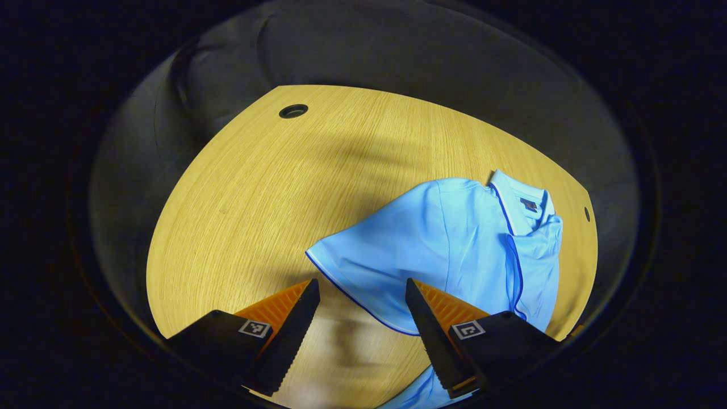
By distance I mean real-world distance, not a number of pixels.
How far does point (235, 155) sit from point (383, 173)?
0.772 ft

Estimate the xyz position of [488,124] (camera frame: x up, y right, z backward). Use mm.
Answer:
(227, 297, -312)

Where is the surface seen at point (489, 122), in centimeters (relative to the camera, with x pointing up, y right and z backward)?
(22.7, 29.5, -30.3)

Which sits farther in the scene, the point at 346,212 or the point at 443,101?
the point at 443,101

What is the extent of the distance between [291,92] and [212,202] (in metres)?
0.326

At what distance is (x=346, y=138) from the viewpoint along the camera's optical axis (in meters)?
0.249

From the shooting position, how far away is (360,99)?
306mm

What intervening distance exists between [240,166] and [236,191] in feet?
0.167

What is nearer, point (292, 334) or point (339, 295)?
point (292, 334)

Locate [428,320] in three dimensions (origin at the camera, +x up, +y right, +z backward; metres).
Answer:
(-0.077, 0.040, -0.086)

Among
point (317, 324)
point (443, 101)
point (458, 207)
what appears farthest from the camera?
point (443, 101)

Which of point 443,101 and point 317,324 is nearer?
point 317,324

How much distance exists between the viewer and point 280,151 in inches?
9.19

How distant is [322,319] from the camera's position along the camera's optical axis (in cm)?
14.5

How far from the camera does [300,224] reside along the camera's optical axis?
18.8cm

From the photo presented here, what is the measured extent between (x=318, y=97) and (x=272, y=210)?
0.942ft

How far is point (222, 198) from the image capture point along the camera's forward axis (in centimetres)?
19.5

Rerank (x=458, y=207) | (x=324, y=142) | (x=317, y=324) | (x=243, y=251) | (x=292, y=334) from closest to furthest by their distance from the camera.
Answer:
(x=292, y=334), (x=317, y=324), (x=243, y=251), (x=458, y=207), (x=324, y=142)

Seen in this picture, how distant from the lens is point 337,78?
302 millimetres

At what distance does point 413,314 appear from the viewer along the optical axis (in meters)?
0.114

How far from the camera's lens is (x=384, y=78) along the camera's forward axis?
0.282 meters

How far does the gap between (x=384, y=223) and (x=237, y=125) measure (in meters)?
0.354

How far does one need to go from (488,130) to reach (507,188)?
18.9 centimetres
